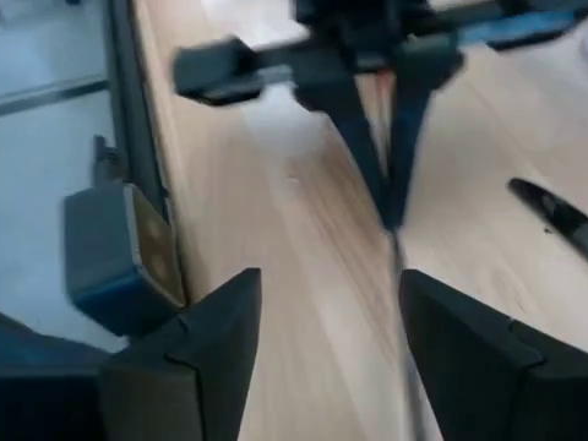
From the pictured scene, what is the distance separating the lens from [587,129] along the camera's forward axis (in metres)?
0.228

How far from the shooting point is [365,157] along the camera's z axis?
0.178 meters

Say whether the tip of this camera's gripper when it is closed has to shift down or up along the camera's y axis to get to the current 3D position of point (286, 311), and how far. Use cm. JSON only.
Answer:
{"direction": "down", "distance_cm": 2.3}

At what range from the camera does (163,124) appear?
246 mm

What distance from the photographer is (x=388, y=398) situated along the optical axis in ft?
0.515

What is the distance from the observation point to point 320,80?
0.564 ft

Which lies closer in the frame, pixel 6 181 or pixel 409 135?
pixel 409 135

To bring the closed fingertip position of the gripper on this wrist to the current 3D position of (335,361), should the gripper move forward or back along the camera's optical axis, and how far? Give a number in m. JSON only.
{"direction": "forward", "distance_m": 0.056}

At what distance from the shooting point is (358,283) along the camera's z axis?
183 millimetres

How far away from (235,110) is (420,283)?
0.187 metres

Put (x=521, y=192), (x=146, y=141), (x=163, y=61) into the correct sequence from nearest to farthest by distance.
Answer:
(x=521, y=192), (x=146, y=141), (x=163, y=61)

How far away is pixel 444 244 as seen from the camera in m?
0.192

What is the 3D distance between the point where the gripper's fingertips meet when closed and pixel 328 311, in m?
0.072

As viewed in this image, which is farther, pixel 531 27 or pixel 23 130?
pixel 23 130

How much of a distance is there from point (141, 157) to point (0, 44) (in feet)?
6.557

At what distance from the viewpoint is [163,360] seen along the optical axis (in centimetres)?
6.0

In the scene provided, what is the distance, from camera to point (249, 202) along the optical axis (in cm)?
21.1

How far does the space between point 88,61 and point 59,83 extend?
0.153m

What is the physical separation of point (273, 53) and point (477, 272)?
0.139m

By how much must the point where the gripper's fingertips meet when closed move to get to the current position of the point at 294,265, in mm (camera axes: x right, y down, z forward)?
(-11, 3, 81)

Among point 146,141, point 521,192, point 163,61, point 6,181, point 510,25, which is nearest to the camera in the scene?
point 510,25

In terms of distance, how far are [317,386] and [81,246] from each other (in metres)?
0.104

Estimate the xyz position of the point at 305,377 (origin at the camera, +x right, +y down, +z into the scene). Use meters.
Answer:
(0.005, 0.064, 0.163)

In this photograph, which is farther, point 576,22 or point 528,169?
point 528,169

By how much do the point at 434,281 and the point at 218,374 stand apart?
5.5 cm

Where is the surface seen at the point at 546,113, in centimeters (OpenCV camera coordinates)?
(15.3, -6.5, 23.7)

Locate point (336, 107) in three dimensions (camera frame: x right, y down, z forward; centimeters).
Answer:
(1.8, -5.0, 17.3)
